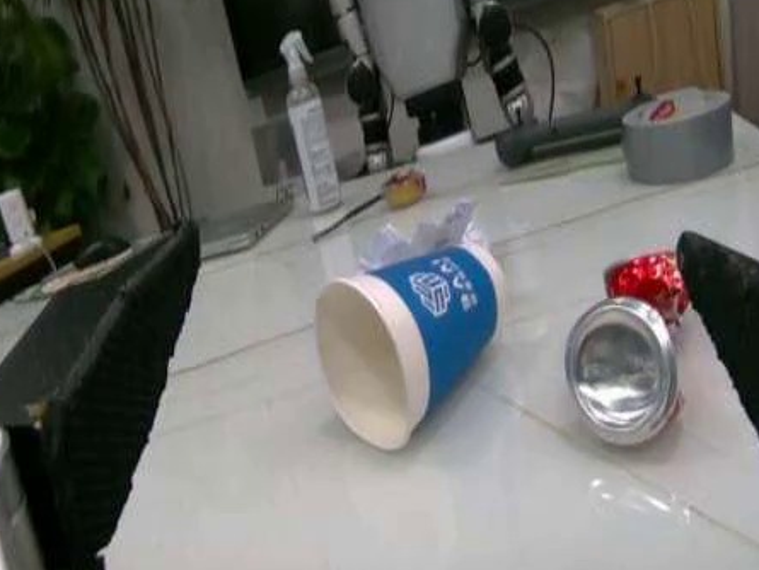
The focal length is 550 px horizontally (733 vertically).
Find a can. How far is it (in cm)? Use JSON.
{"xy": [631, 355], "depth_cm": 27.7}
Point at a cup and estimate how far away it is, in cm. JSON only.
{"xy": [410, 342], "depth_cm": 31.7}
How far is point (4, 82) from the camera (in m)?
2.620
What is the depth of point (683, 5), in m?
1.995
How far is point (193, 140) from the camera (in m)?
2.974
